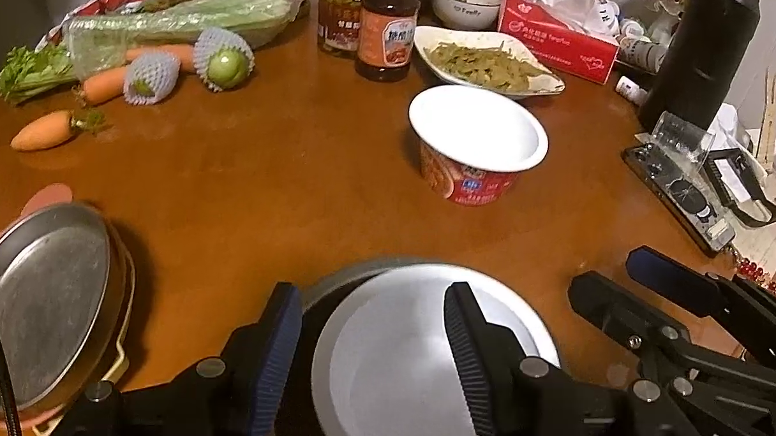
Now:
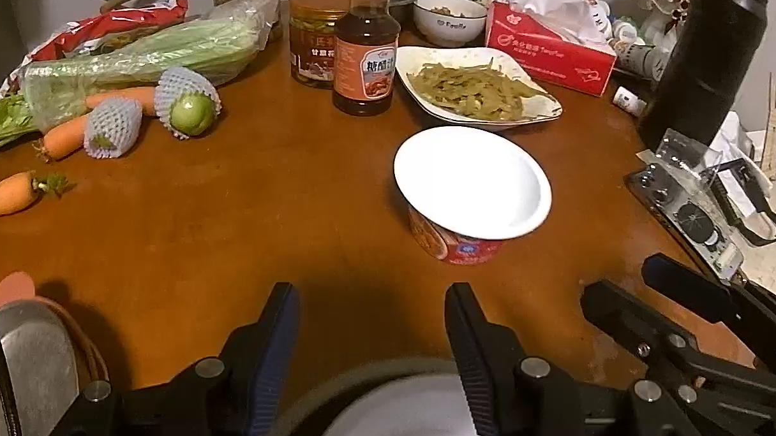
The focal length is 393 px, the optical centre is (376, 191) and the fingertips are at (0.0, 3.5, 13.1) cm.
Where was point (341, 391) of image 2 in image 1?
[353, 279]
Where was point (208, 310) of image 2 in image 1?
[232, 227]
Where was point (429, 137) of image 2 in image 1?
[441, 91]
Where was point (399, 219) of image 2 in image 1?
[411, 164]
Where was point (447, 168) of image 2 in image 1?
[456, 120]
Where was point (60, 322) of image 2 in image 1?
[97, 221]
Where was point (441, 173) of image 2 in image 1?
[450, 123]
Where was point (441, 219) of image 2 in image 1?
[449, 150]
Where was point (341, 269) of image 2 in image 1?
[357, 202]
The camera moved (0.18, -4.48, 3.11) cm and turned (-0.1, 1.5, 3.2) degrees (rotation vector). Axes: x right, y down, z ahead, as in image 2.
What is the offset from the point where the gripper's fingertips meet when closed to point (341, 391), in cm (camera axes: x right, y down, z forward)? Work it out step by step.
Match in image 1: (353, 279)
Lens distortion: too large to triangulate
Depth by eye ≈ 15.7 cm
Right of the camera ≈ -1.5 cm
Down from the camera ≈ 8.8 cm
From the fingertips = (right, down, depth) - fingertips = (-1.5, 8.8, 15.7) - (0.0, 3.5, 13.1) = (-1.5, 5.3, 2.6) cm
Between the fingers? no
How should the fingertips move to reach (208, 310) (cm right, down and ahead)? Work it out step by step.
Match in image 1: (232, 227)
Lens distortion: too large to triangulate
Depth by eye ≈ 22.3 cm
Right of the camera ≈ -10.6 cm
Down from the camera ≈ 7.5 cm
From the fingertips = (right, down, depth) - fingertips = (-10.6, 7.5, 22.3) - (0.0, 3.5, 13.1) = (-10.6, 4.0, 9.2) cm
Between the fingers? no
